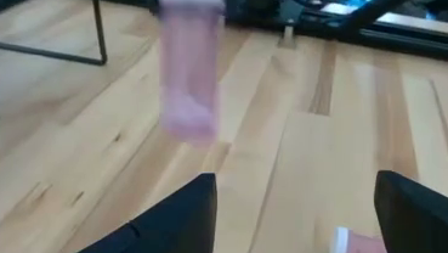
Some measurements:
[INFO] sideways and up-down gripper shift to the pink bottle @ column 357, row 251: 2 in right, then 5 in down
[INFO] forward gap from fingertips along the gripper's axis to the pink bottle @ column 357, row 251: 5 in
